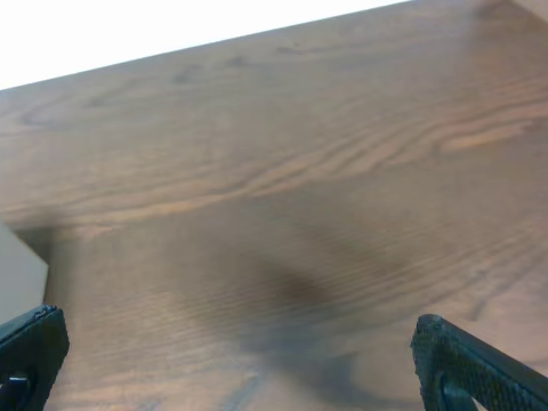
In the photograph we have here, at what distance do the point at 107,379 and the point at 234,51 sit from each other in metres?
0.49

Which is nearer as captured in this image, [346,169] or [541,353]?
[541,353]

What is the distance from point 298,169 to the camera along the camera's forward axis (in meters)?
0.43

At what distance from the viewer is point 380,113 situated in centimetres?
48.0

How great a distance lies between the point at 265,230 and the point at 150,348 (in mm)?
155

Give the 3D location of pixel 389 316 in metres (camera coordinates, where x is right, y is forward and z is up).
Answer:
(0.096, 0.322, -0.093)

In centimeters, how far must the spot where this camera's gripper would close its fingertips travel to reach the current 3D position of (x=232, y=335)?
23.5

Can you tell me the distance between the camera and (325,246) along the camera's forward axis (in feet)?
1.20

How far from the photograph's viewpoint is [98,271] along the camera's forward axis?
356 mm

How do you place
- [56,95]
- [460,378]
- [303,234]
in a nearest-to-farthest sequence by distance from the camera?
[460,378], [303,234], [56,95]

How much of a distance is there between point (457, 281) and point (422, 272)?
0.092 feet

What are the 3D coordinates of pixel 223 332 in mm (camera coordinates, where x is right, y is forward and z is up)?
(-44, 316, -110)

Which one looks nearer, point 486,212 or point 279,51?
point 486,212

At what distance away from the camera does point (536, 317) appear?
319 millimetres

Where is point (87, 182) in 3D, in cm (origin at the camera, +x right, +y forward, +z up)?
(-22.7, 43.1, 2.9)

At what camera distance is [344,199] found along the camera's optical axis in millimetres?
399

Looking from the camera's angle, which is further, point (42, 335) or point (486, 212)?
point (486, 212)

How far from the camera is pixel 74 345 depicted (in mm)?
312

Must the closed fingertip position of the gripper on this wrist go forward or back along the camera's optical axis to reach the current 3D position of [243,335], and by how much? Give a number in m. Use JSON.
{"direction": "forward", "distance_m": 0.220}

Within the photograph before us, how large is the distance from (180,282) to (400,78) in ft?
1.31

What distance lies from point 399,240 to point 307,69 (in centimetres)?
30.2

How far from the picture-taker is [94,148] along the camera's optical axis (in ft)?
1.53

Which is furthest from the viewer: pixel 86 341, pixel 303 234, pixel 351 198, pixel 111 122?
pixel 111 122

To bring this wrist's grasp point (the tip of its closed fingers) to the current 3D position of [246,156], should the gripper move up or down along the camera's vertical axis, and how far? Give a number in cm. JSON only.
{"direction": "up", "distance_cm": 9.3}

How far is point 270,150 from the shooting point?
44.9 cm

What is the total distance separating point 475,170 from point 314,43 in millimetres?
315

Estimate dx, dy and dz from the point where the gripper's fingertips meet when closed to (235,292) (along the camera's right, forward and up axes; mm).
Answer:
(-26, 244, -46)
